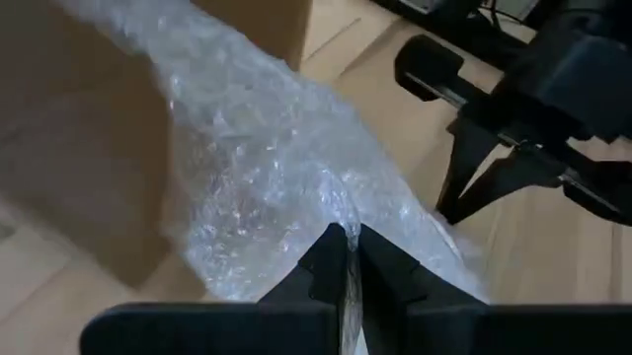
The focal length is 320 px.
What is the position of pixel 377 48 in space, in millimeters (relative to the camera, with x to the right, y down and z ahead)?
(81, -181, 439)

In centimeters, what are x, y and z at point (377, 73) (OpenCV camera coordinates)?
(7.6, -13.7, 41.0)

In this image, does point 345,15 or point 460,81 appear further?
point 345,15

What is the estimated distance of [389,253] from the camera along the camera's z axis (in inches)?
3.13

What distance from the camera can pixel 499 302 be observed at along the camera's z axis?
27.4 cm

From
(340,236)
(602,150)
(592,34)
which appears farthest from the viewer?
(602,150)

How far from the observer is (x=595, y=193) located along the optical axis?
20.6 centimetres

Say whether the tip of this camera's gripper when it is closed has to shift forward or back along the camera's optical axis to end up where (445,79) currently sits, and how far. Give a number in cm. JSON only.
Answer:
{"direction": "forward", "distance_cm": 11.8}

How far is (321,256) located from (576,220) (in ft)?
1.27

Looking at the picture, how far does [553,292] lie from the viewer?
0.951 ft

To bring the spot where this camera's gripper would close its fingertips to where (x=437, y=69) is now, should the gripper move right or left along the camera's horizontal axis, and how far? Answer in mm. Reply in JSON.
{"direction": "right", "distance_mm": 76}

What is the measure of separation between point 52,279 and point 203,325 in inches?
10.00

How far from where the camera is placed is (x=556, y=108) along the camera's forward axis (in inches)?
7.26

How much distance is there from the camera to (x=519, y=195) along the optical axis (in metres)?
0.35

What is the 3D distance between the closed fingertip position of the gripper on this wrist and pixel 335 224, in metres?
0.01

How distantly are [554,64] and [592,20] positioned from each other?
0.03m

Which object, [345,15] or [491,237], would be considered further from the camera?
[345,15]

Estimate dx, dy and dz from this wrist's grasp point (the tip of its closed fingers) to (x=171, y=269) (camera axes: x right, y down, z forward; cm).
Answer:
(-11.9, 4.7, 12.6)

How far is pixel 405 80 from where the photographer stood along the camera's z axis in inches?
9.25

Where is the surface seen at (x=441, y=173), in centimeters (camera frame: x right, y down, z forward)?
(13.2, -0.7, 34.1)

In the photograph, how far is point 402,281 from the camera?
66 millimetres

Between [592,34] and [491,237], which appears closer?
[592,34]

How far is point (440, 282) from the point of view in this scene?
0.07 metres

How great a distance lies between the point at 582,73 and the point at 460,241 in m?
0.17

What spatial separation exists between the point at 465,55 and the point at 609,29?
32.5 centimetres

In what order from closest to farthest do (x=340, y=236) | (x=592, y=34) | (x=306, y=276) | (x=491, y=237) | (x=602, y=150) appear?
(x=306, y=276), (x=340, y=236), (x=592, y=34), (x=491, y=237), (x=602, y=150)

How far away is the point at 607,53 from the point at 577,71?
15 mm
